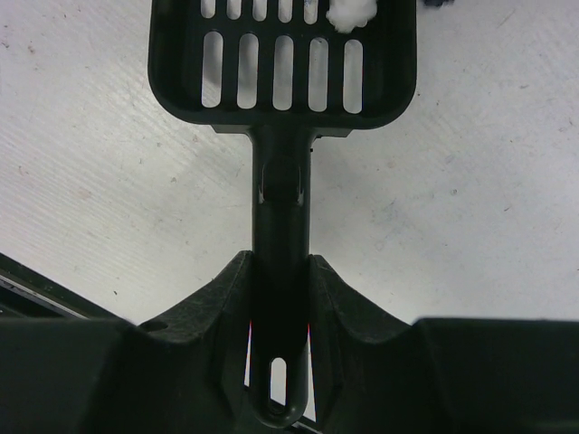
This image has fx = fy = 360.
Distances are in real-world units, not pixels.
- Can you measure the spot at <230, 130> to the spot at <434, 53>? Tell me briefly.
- roughly 112 millimetres
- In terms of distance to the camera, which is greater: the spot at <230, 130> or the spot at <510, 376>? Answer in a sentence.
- The spot at <230, 130> is the farther one.
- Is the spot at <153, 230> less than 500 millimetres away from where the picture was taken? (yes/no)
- yes
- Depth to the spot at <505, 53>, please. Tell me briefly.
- Approximately 177 millimetres.
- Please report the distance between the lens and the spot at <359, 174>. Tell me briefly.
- Depth: 202 millimetres.
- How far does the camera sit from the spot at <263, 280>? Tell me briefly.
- Depth: 131 millimetres.
